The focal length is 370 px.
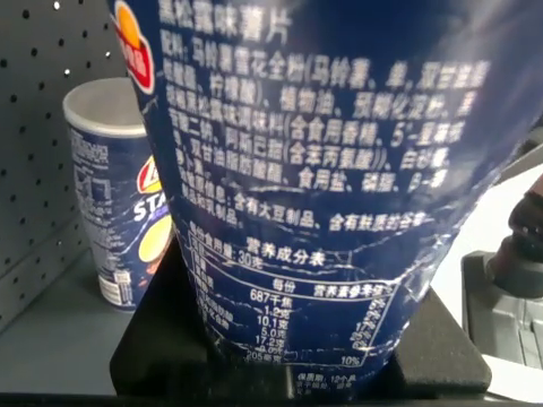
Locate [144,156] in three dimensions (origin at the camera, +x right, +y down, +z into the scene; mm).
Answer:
(-79, -29, 224)

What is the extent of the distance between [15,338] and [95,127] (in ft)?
0.722

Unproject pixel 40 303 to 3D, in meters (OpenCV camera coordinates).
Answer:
(-0.214, 0.093, 0.325)

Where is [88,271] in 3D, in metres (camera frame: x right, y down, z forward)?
(-0.185, 0.069, 0.360)

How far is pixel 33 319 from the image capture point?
0.313 meters

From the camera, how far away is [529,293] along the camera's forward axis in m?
0.568

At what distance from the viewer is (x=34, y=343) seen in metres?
0.300

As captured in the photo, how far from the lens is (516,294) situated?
57.6 cm

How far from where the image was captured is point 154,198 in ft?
0.829

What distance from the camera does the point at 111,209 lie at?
0.797 ft

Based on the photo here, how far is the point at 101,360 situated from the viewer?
301mm

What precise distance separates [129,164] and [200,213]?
0.612 feet

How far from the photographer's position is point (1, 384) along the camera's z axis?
271 millimetres

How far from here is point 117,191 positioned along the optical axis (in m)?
0.233
